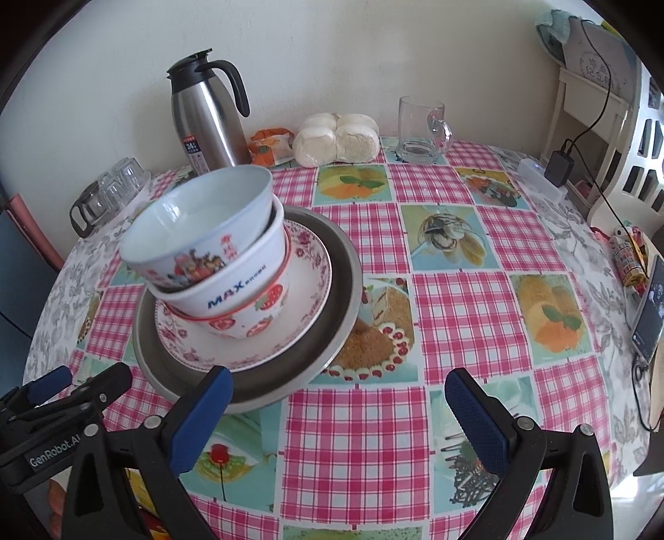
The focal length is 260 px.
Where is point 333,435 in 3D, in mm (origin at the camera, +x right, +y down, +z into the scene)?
(-3, 121, 193)

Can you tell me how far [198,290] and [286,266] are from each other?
6.6 centimetres

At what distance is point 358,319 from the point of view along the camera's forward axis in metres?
0.252

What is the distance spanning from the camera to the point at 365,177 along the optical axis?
0.380 meters

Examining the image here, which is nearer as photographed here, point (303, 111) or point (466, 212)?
point (466, 212)

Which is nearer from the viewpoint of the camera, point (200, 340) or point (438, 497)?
point (438, 497)

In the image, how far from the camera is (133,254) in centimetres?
12.1

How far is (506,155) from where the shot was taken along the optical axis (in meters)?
0.422

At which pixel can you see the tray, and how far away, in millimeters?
(340,266), 224 millimeters

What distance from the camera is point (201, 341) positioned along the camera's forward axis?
20.8cm

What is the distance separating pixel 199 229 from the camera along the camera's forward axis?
165 millimetres

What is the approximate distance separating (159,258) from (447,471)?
25.1 cm

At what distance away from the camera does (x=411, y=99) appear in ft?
1.144

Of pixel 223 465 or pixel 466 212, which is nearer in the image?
pixel 223 465

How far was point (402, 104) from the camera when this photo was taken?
1.077ft

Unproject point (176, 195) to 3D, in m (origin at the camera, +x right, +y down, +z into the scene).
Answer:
(-0.131, -0.080, 0.168)

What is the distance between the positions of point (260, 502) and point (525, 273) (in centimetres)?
38.1

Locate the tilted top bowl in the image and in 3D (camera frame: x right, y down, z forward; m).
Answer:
(198, 224), at (-0.103, -0.051, 0.167)

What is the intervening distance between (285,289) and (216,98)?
40.9 cm
